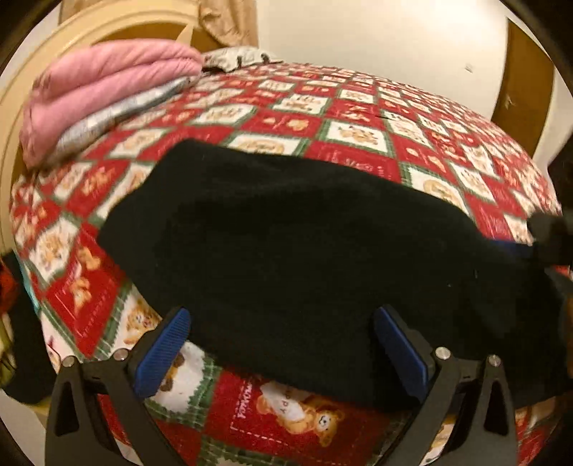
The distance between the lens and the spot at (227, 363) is 10.0 cm.
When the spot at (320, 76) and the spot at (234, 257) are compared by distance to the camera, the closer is the spot at (234, 257).
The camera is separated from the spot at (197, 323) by 10.3 cm.
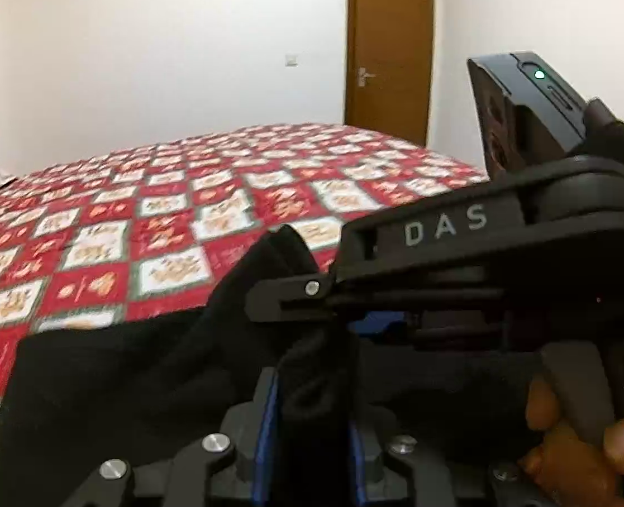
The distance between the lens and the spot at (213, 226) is 43.6 cm.
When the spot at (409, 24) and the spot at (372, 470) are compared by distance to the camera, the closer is the spot at (372, 470).
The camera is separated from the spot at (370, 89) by 251.0 cm.
